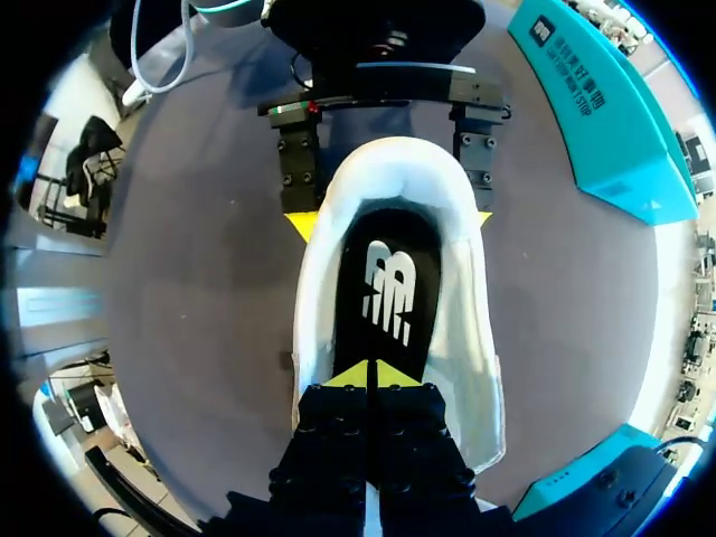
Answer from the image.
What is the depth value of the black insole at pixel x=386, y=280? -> 135 mm
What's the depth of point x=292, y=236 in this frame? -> 176 mm
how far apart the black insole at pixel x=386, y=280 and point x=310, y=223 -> 54 mm
